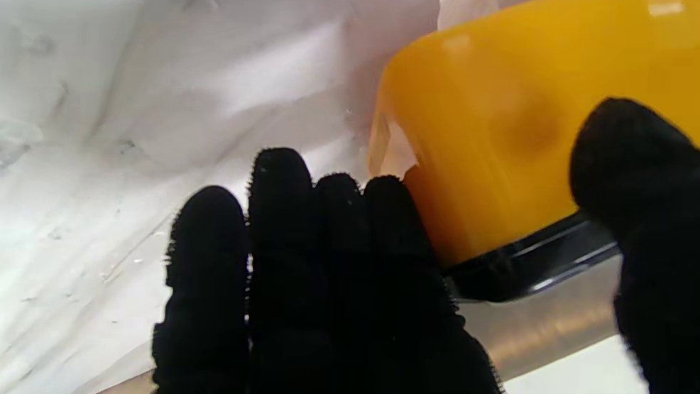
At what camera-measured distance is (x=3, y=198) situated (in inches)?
5.68

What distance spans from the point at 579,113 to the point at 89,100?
0.473 ft

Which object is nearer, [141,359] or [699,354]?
[699,354]

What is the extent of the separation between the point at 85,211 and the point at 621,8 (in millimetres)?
209

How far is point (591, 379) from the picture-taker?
0.413 metres

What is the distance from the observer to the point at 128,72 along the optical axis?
0.119 meters

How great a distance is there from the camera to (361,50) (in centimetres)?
14.5

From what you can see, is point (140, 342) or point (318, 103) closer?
point (318, 103)

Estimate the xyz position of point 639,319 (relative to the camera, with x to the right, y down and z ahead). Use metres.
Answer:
(0.055, 0.023, 0.069)

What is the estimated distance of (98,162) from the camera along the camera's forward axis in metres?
0.146

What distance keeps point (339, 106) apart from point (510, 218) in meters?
0.094

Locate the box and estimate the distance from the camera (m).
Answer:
(561, 99), 0.108 m

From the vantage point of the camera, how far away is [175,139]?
150mm

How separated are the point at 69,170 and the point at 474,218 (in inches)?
5.50

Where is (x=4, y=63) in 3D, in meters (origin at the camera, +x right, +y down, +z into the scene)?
(-0.087, -0.033, 0.103)

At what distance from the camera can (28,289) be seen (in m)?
0.205

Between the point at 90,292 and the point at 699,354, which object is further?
the point at 90,292

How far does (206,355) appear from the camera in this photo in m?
0.081
